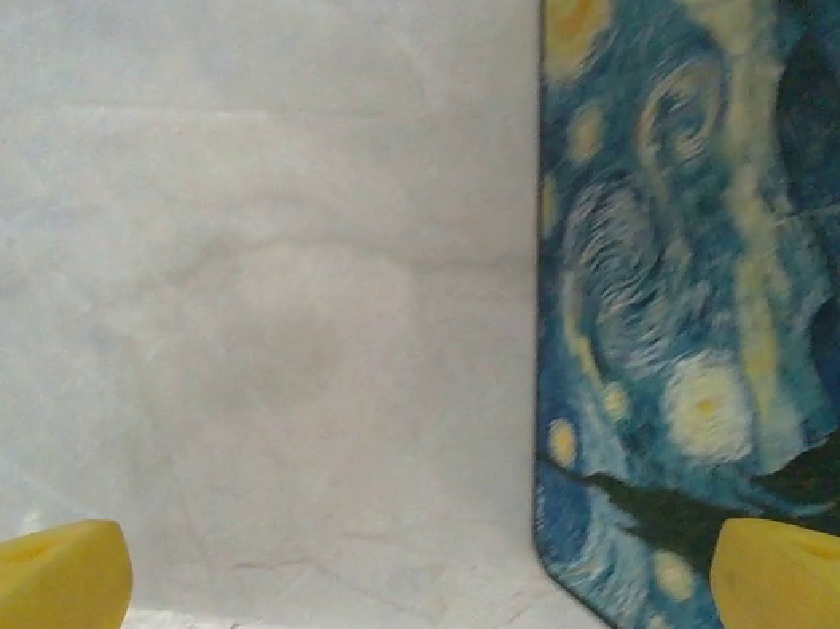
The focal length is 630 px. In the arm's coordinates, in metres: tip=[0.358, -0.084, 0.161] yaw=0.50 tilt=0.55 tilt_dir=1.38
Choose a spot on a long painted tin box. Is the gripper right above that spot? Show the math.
Long painted tin box: at (729, 252)
Going straight down, the gripper lands at: (275, 403)
Error right in the picture ≈ 0.102 m
Error up in the picture ≈ 0.049 m
Picture right, in the arm's axes = (cos(yaw), sin(yaw)) = (cos(0.50), sin(0.50)) = (0.878, 0.479)
Picture up, in the arm's axes = (-sin(yaw), cos(yaw)) = (-0.479, 0.878)
Move = error right × picture right + error up × picture up = 0.102 × (0.878, 0.479) + 0.049 × (-0.479, 0.878) = (0.066, 0.092) m
Target = tip + move = (0.358, -0.084) + (0.066, 0.092) = (0.424, 0.008) m
Length of the move = √(0.066² + 0.092²) = 0.113 m
Lined up (within 0.02 m)? 0.113 ≥ 0.02, so no
